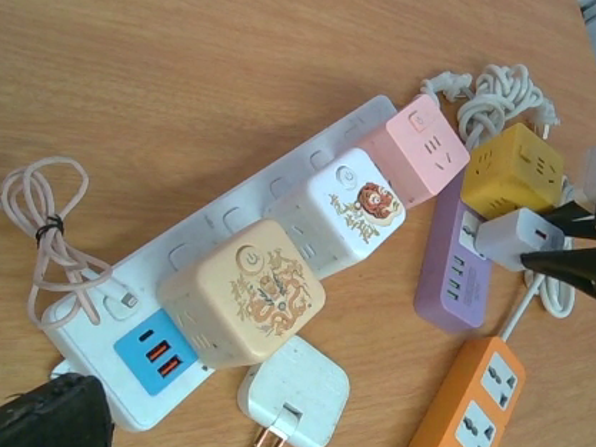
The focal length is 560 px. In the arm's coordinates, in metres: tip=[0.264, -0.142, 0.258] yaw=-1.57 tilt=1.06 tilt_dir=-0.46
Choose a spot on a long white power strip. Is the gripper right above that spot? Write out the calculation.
Long white power strip: pixel (137, 353)
Where the gripper would land: (52, 446)
Offset right in the image ~ 0.024 m
Offset up in the image ~ 0.044 m
Image right, in the arm's axes = (cos(yaw), sin(yaw)) = (cos(-1.57), sin(-1.57)) = (0.001, -1.000)
Image up, in the arm's axes = (-sin(yaw), cos(yaw)) = (1.000, 0.001)
Move = offset right * image right + offset up * image up = 0.024 * (0.001, -1.000) + 0.044 * (1.000, 0.001) = (0.044, -0.024) m
Goal = tip + move = (0.264, -0.142) + (0.044, -0.024) = (0.308, -0.166) m
Length of the move = sqrt(0.044**2 + (-0.024)**2) = 0.050 m
Lined up (within 0.02 m)? 0.050 >= 0.02, so no
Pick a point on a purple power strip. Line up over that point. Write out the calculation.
Purple power strip: pixel (452, 289)
Where the gripper would land: (52, 446)
Offset right in the image ~ 0.250 m
Offset up in the image ~ 0.124 m
Image right, in the arm's axes = (cos(yaw), sin(yaw)) = (cos(-1.57), sin(-1.57)) = (0.001, -1.000)
Image up, in the arm's axes = (-sin(yaw), cos(yaw)) = (1.000, 0.001)
Move = offset right * image right + offset up * image up = 0.250 * (0.001, -1.000) + 0.124 * (1.000, 0.001) = (0.124, -0.250) m
Goal = tip + move = (0.264, -0.142) + (0.124, -0.250) = (0.388, -0.392) m
Length of the move = sqrt(0.124**2 + (-0.250)**2) = 0.279 m
Lined up before the move (within 0.02 m)? 0.279 >= 0.02, so no
